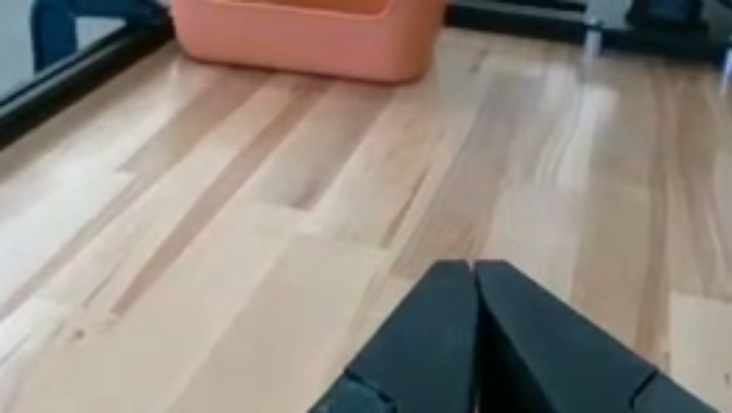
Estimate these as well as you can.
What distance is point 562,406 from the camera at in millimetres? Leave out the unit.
70
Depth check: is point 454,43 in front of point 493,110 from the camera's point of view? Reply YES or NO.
NO
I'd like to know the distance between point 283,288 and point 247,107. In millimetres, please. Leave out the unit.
206
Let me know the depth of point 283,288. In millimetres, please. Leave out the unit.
409
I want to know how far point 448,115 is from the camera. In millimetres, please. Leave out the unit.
586
